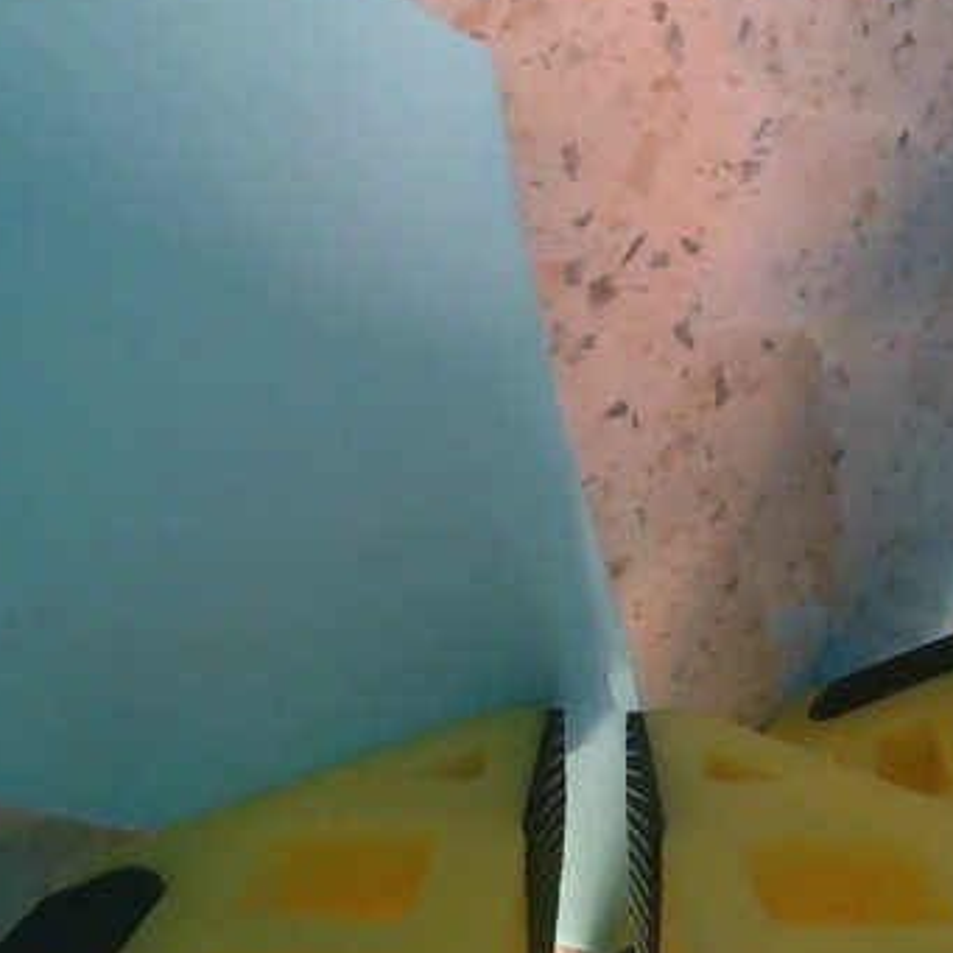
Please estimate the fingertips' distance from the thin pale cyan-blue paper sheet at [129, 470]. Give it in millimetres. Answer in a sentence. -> The Euclidean distance from the gripper fingertips to the thin pale cyan-blue paper sheet at [129, 470] is 49 mm.
